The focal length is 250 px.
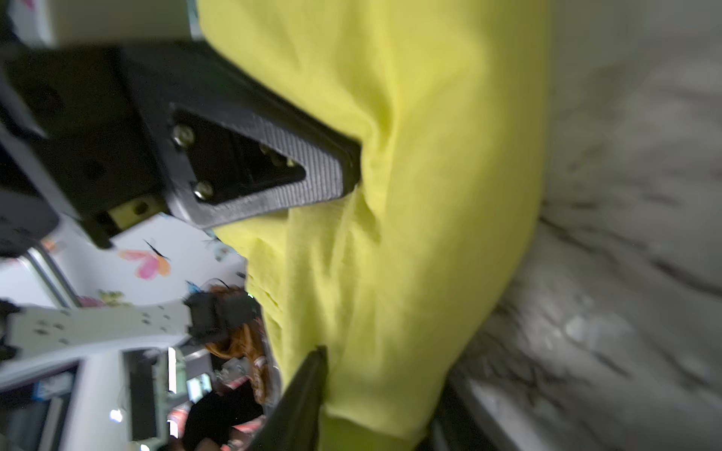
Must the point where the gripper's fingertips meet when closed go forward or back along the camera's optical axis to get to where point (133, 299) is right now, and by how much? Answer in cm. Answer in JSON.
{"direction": "forward", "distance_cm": 61.0}

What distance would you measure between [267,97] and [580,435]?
108 mm

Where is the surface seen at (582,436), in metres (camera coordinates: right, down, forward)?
(0.047, 0.042, 0.054)

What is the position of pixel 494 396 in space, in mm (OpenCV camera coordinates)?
(38, 46, 72)

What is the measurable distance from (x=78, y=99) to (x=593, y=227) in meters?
0.137

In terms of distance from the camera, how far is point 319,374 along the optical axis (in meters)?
0.077

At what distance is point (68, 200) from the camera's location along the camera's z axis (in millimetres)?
82

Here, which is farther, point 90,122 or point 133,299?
point 133,299

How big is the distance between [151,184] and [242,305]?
497 millimetres

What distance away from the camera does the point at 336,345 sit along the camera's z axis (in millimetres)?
83

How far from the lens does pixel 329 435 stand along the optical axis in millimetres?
71

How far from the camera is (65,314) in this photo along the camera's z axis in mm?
325

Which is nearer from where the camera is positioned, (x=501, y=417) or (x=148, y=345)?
(x=501, y=417)

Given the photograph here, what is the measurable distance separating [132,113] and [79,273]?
83.5cm

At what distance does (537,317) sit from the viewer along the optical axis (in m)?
0.057

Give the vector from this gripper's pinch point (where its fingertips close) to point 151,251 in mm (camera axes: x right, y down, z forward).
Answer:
(-576, 20, 592)

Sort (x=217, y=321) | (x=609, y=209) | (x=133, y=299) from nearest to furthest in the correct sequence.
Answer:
(x=609, y=209) → (x=217, y=321) → (x=133, y=299)

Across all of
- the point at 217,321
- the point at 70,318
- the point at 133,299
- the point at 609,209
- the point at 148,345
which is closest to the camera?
the point at 609,209

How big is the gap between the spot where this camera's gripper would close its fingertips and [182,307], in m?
0.501

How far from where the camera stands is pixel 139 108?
3.42 inches

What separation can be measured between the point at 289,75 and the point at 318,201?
34 millimetres

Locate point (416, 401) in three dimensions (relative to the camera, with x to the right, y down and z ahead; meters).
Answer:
(0.014, 0.042, 0.064)

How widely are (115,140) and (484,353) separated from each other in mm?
137

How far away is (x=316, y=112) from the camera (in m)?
0.072

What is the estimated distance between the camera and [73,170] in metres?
0.081

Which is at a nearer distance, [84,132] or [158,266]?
[84,132]

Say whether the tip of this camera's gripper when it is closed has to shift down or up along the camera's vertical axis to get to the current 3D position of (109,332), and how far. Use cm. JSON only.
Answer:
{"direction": "down", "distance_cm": 9.0}
